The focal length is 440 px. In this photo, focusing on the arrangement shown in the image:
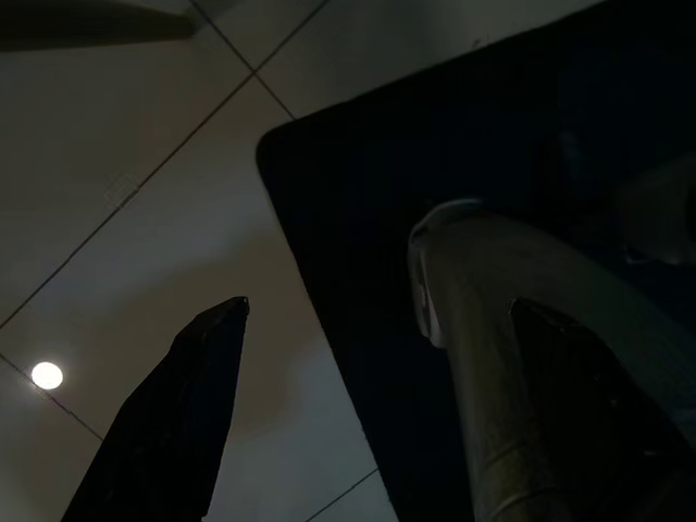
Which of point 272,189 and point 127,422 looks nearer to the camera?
point 127,422

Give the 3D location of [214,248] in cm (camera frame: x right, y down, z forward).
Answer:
(-18.5, -2.2, 62.2)

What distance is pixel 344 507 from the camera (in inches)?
28.73

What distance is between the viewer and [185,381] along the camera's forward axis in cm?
7.5

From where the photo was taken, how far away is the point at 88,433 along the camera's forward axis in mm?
693

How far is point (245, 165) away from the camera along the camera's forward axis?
0.59 metres

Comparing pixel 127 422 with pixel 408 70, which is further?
pixel 408 70

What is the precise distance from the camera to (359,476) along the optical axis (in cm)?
71.8

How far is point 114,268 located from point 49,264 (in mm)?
89

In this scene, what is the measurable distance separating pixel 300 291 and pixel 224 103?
26.9cm

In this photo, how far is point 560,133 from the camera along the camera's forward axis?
1.829ft

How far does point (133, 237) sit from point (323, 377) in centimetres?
34.2

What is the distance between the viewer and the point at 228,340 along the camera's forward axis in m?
0.10

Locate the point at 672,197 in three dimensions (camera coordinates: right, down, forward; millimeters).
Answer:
(250, -51, 337)

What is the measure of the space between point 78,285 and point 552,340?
70.1 centimetres

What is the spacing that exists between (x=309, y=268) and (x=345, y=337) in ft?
0.38

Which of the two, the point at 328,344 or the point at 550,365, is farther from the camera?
the point at 328,344

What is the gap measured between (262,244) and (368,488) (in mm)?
433

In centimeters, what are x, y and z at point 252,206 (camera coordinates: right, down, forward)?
(-12.8, -7.9, 60.2)

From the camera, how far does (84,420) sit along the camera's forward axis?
68.9 cm

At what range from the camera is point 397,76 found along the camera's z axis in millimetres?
554
